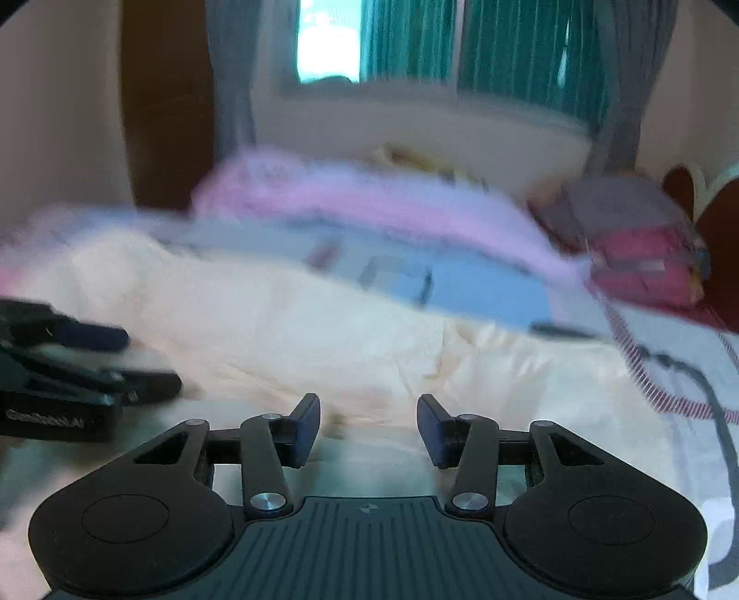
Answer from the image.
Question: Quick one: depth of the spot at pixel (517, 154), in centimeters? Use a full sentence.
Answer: The spot at pixel (517, 154) sits 135.7 centimeters from the camera.

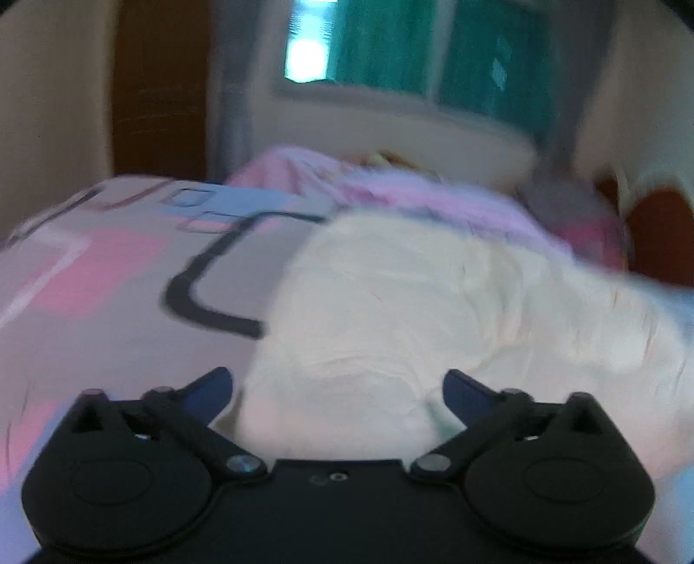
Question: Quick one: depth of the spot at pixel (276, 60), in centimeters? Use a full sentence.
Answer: The spot at pixel (276, 60) sits 133.3 centimeters from the camera.

